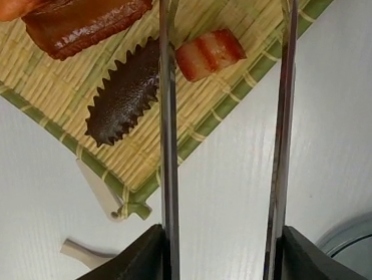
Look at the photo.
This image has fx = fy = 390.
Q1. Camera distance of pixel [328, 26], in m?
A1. Roughly 0.221 meters.

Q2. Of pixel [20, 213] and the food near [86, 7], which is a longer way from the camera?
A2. Pixel [20, 213].

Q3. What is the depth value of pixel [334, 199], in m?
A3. Roughly 0.264 meters.

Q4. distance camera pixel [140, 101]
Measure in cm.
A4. Roughly 23.4 centimeters.

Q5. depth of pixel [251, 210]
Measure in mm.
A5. Roughly 282 millimeters.

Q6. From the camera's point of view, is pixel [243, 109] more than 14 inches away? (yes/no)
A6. No.

